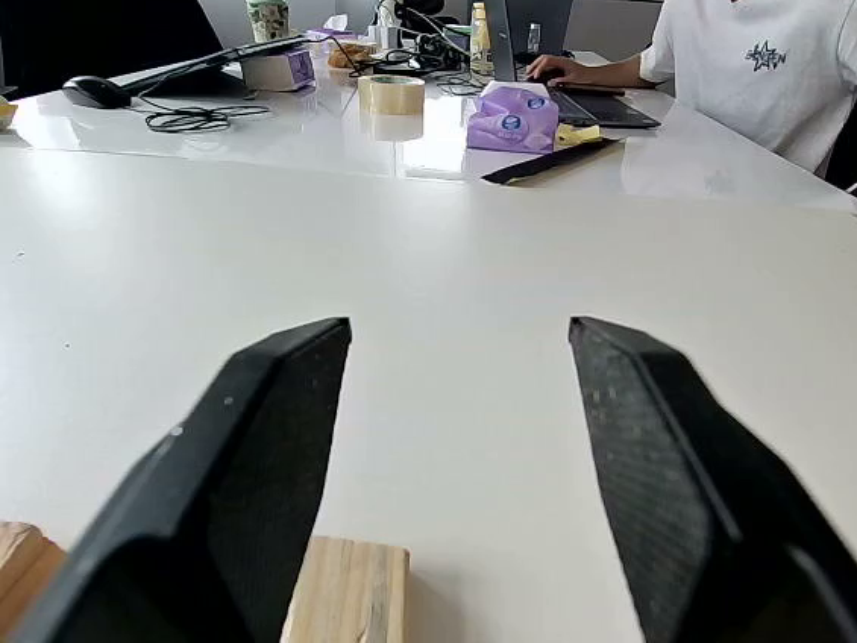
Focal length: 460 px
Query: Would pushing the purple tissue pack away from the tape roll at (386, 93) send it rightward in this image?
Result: yes
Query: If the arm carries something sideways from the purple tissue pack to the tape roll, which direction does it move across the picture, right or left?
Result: left
